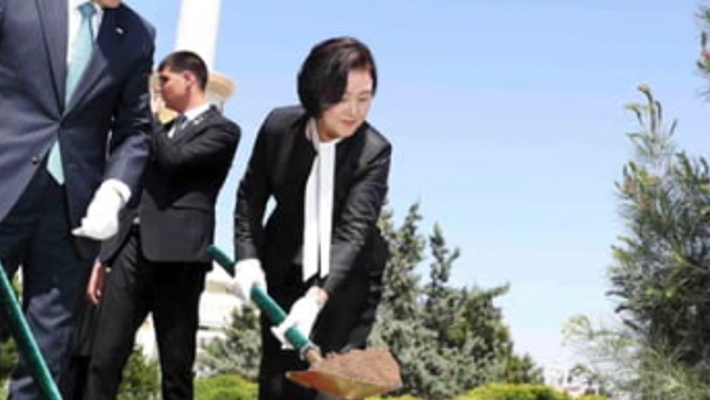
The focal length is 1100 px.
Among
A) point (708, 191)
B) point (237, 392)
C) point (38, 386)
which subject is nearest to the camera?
point (38, 386)

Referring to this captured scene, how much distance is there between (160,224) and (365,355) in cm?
194

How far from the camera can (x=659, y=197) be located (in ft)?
14.3

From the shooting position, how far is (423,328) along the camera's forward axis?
17.0 metres

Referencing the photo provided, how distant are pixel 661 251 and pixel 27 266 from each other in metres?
2.39

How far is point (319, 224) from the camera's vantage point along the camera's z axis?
3.79 metres

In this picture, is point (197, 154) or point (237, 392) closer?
point (197, 154)

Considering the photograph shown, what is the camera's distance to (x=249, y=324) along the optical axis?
59.4 feet

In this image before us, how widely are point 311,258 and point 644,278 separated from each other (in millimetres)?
1464

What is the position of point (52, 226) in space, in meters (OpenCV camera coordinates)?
(-0.96, 0.09, 3.63)

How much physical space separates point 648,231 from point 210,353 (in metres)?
14.5

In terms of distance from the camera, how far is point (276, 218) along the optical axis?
155 inches

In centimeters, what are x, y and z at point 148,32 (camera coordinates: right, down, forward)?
(-70, -57, 385)

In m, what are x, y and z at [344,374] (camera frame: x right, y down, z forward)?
(-0.03, 0.51, 3.24)

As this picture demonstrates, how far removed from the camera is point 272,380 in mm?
3907

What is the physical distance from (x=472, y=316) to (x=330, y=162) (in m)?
13.8

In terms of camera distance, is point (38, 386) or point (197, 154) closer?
point (38, 386)

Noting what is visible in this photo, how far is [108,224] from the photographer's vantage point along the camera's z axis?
139 inches

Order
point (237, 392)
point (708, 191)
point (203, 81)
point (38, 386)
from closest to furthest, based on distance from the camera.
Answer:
point (38, 386) → point (708, 191) → point (203, 81) → point (237, 392)

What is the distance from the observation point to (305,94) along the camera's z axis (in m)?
3.81

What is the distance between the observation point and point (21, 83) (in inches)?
142

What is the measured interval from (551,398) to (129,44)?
11011mm

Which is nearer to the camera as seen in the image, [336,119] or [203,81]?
[336,119]
